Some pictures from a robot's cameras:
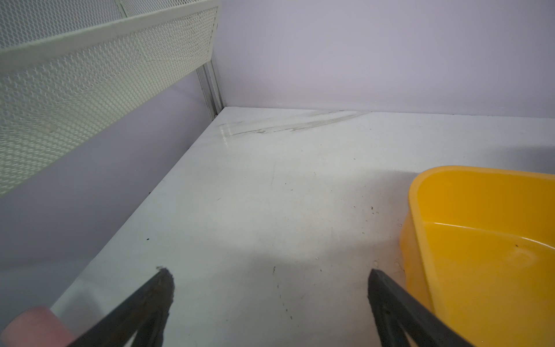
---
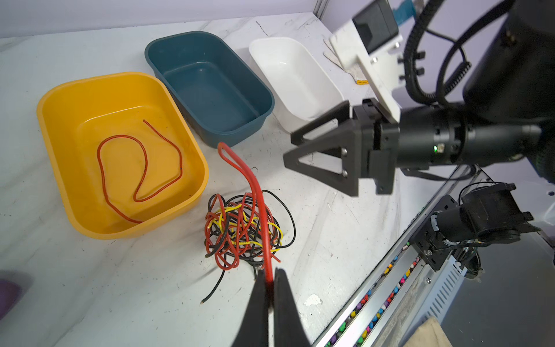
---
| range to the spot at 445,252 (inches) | 16.0 |
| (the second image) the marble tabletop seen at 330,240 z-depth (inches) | 14.2 |
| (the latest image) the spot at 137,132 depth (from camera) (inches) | 13.7 |
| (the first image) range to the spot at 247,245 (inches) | 8.2 |
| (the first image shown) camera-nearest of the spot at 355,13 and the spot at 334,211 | spot at 334,211 |
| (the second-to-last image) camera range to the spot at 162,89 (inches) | 7.4 |
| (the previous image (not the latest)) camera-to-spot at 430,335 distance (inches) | 2.4 |
